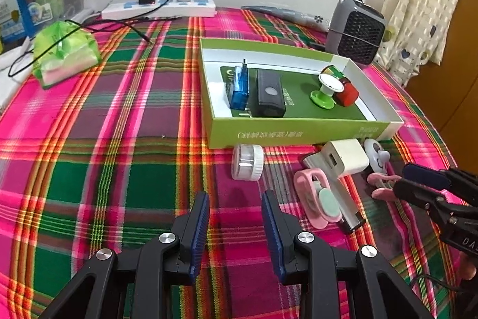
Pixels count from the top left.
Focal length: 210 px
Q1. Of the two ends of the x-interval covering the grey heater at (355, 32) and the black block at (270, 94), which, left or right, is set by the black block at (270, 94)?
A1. Left

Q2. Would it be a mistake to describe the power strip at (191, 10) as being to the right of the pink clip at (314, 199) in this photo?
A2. Yes

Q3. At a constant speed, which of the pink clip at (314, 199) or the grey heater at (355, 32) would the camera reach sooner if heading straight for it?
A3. The pink clip

